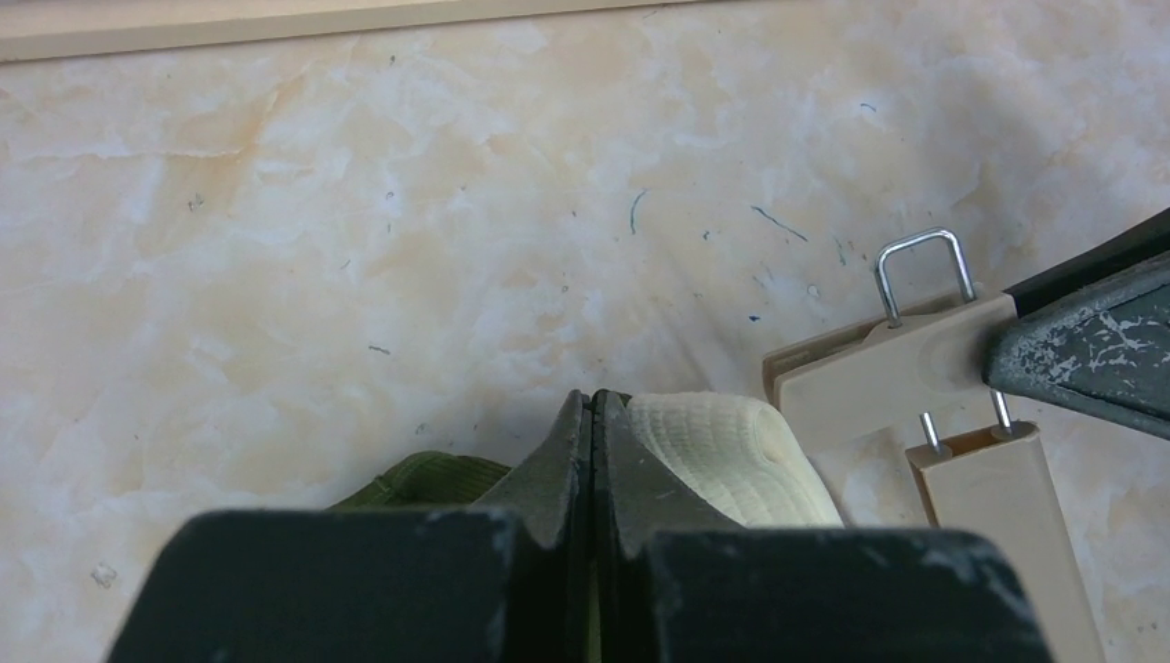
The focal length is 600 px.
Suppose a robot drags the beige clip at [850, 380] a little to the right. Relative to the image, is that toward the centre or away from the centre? Away from the centre
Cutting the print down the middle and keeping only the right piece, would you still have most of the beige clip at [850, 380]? Yes
